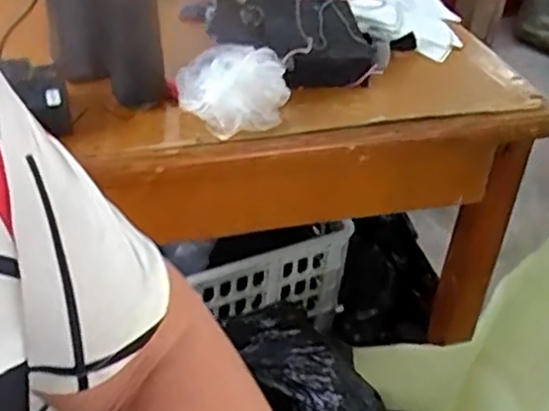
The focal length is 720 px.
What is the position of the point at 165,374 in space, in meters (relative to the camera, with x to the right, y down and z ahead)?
(-0.056, 0.087, 0.365)

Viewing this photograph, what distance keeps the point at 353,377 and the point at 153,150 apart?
318 mm

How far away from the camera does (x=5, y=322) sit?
0.252 m

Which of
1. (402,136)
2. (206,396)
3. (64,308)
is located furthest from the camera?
(402,136)

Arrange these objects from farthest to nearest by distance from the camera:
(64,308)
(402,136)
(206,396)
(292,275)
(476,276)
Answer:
1. (292,275)
2. (476,276)
3. (402,136)
4. (206,396)
5. (64,308)

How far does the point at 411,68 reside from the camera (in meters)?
0.783

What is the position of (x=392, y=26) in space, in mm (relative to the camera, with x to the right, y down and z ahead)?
(137, -209, 837)

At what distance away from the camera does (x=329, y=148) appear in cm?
65.6

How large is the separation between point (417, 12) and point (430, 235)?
1.821 ft

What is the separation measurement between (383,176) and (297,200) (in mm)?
88

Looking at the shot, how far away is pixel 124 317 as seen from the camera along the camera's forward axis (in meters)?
0.338

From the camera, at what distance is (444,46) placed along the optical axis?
0.812m

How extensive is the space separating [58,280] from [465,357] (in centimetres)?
94.6

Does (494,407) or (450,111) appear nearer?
(450,111)

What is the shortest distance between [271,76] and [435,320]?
44.0 centimetres

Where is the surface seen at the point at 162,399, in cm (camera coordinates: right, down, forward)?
(-5.7, 9.8, 36.1)

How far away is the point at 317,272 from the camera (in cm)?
104.8

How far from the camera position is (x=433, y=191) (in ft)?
2.397

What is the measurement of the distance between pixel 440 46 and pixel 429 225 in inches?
23.14

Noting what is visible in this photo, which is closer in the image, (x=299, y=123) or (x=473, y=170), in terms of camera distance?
(x=299, y=123)

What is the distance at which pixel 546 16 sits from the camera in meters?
2.157

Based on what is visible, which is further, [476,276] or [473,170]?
[476,276]

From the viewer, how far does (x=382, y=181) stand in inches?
27.49
